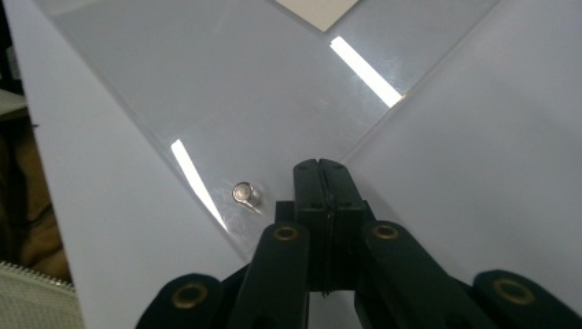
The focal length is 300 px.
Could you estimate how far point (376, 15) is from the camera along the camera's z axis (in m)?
0.135

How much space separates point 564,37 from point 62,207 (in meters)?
0.224

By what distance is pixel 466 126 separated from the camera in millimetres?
111

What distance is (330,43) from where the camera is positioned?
0.137 metres

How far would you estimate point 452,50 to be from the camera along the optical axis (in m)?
0.122

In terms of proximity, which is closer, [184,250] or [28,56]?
[184,250]

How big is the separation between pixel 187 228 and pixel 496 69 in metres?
0.138

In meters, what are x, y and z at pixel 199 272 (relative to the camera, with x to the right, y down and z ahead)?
(-0.035, 0.042, 0.115)

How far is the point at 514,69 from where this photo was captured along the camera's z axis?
114 mm

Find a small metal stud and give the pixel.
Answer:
(245, 193)

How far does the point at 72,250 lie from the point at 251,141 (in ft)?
0.312

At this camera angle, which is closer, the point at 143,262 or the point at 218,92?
the point at 143,262

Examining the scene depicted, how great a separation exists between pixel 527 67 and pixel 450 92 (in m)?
0.029

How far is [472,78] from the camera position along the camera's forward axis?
11.6 cm

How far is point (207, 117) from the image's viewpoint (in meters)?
0.138

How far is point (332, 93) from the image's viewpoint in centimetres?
12.5

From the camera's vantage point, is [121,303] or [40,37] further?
[40,37]

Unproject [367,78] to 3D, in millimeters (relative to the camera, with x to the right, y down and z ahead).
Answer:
(33, -37, 127)
